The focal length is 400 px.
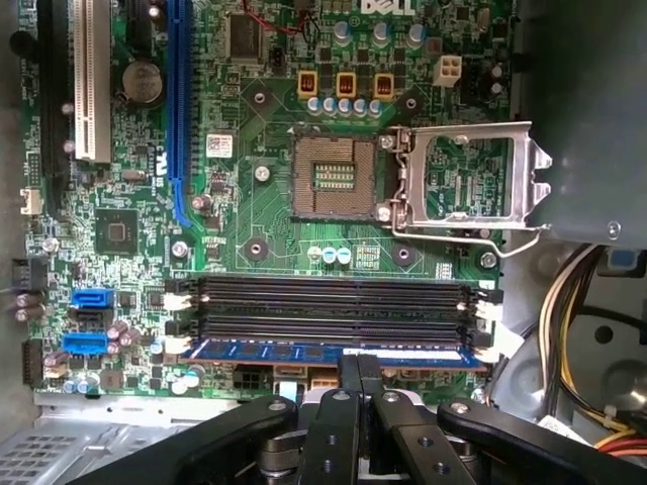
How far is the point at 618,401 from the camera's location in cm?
22.2

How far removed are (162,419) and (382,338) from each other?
0.133m

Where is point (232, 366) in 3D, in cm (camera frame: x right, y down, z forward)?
(-4.8, 6.3, 20.9)

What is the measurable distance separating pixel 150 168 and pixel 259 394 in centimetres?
12.8

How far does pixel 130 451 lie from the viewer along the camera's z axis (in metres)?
0.194

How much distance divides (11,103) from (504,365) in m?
0.281

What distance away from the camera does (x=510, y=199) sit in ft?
0.597

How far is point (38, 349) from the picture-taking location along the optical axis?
205 mm

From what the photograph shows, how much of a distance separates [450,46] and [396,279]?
0.388 feet

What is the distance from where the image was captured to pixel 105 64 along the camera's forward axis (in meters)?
0.191

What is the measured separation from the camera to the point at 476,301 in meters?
0.192

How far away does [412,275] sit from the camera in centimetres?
20.5

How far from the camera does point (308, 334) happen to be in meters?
0.201

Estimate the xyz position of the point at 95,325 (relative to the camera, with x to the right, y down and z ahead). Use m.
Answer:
(-0.119, 0.041, 0.206)

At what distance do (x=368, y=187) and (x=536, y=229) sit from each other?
0.258 ft

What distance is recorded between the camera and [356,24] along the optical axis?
19.5 centimetres

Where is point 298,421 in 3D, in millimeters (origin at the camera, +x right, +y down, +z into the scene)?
(-7, 49, 112)

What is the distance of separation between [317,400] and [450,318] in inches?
4.13
